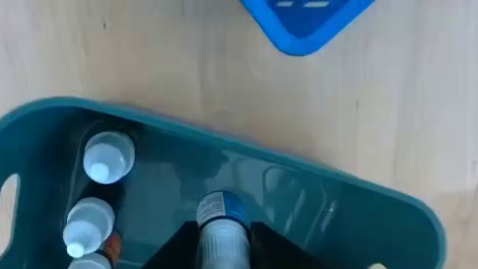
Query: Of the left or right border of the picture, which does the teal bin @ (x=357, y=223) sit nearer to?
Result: right
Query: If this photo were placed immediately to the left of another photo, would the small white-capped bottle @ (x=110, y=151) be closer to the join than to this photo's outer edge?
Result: no
